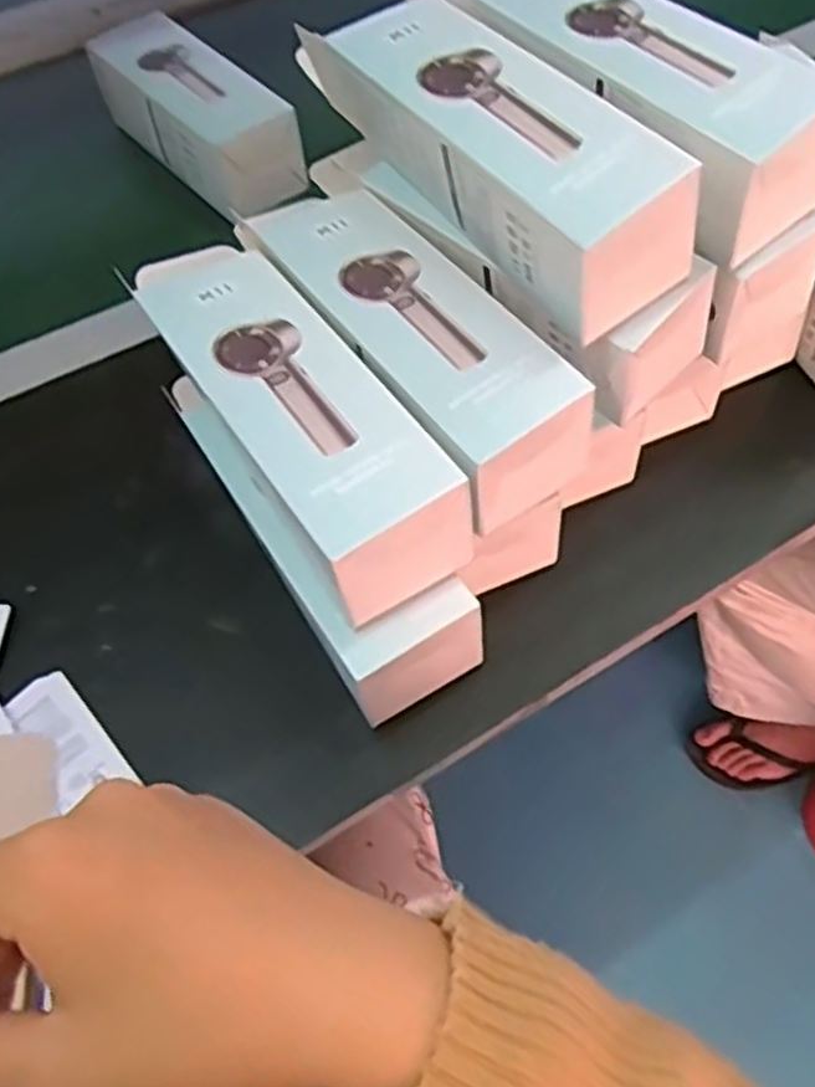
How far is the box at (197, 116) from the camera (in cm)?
61.4
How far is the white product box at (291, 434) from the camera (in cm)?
38.3
